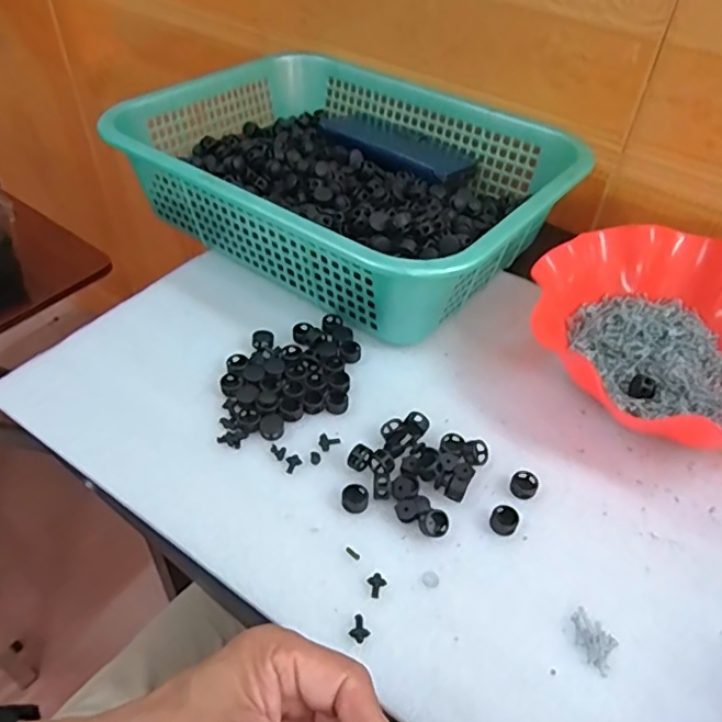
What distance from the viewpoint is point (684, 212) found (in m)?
0.593

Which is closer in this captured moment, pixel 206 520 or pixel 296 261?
pixel 206 520

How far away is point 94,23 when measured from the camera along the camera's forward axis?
1.230m

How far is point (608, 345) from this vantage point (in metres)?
0.497

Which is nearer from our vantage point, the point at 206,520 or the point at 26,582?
the point at 206,520

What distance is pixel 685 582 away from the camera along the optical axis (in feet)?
1.240

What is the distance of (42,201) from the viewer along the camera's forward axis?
57.39 inches

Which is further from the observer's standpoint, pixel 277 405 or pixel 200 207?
pixel 200 207

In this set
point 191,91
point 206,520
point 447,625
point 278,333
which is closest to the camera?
point 447,625

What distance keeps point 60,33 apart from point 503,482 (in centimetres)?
128.9

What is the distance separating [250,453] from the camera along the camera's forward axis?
433 mm

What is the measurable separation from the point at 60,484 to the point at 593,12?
1164 millimetres

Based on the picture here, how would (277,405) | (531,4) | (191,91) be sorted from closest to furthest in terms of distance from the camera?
1. (277,405)
2. (531,4)
3. (191,91)

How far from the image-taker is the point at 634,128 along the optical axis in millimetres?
578

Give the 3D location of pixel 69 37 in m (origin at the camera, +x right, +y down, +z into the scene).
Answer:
(-0.579, -0.642, 1.244)

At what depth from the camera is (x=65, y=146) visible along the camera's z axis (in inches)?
53.29

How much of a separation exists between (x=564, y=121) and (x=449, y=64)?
0.133 m

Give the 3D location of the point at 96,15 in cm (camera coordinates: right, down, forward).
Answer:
(-51.8, -67.5, 122.5)

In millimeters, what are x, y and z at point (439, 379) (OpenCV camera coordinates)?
(61, 14, 490)

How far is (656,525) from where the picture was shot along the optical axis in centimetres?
40.6

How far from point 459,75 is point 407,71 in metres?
0.064

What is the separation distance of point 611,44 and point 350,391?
0.384 metres

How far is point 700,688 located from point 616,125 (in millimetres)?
472
